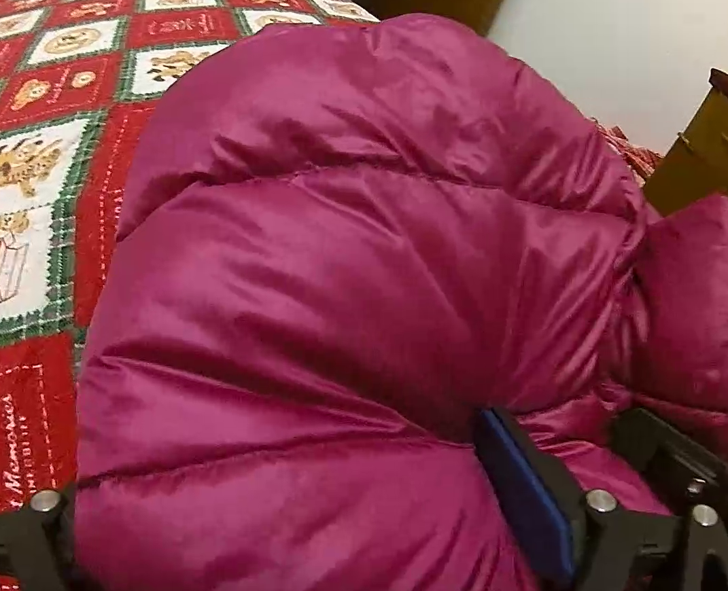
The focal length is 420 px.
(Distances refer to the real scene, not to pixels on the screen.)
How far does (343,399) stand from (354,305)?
18 mm

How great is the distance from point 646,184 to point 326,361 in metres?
1.03

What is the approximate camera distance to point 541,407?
0.11 meters

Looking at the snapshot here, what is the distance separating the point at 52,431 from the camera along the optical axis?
88mm

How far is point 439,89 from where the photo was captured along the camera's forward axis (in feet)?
0.34

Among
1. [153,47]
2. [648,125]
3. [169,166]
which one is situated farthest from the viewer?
[648,125]

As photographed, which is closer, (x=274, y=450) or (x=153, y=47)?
(x=274, y=450)

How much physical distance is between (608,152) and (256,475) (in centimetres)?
15.2

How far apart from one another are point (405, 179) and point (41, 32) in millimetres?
318

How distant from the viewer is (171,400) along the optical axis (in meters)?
0.06

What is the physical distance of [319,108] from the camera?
9.0cm

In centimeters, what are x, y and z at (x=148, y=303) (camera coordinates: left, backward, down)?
(3.9, -7.0, 0.2)

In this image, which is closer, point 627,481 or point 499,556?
point 499,556

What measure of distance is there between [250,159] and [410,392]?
60 millimetres

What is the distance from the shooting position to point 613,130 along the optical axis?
115.4 centimetres

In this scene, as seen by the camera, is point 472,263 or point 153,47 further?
point 153,47

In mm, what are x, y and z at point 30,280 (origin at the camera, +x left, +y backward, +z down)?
(111, -108, -5)

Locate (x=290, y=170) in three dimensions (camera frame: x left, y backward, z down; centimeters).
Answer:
(1.6, -8.7, -2.7)

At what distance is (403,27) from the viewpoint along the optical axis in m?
0.11

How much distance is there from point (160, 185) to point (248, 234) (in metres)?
0.03

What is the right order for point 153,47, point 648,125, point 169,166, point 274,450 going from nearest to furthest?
1. point 274,450
2. point 169,166
3. point 153,47
4. point 648,125

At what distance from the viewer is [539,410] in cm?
10.8

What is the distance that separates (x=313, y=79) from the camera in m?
0.09
